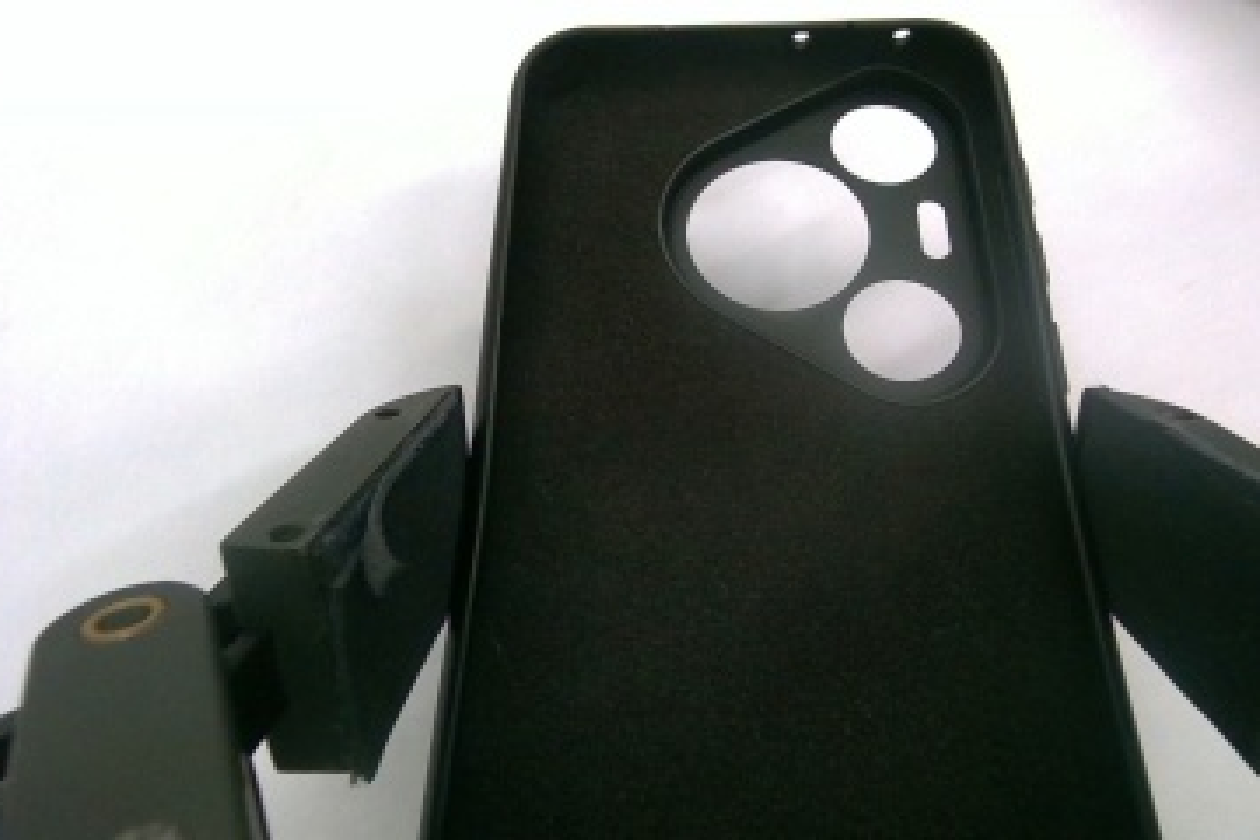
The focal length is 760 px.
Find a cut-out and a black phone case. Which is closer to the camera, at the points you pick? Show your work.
Cut-out: pixel (778, 225), depth ≈ 17.7 cm
Black phone case: pixel (785, 649), depth ≈ 8.2 cm
Comparison: 8.2 < 17.7
Closer to the camera: black phone case
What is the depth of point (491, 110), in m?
0.188
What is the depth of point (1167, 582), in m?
0.077
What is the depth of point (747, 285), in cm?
16.8
